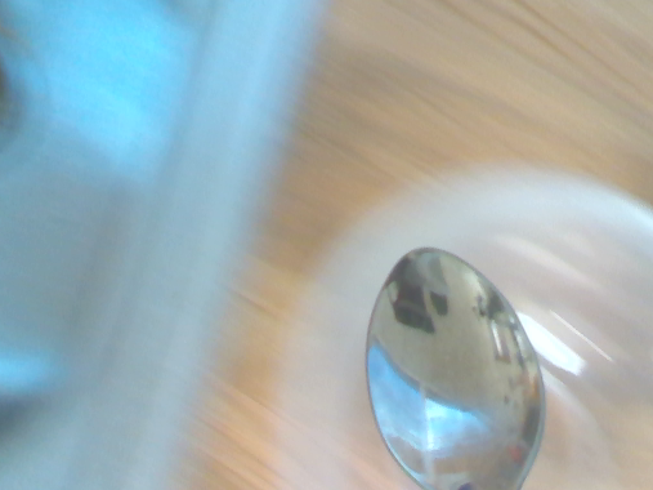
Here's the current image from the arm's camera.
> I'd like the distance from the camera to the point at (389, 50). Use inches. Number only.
13.3
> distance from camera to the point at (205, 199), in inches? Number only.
12.3
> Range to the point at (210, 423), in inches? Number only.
11.9
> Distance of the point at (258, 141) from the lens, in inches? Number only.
12.6
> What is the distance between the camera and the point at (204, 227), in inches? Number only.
12.2
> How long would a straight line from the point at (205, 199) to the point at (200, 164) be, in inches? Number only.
0.6
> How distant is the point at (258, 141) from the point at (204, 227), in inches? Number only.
1.7
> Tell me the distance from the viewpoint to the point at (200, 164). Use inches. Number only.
12.5
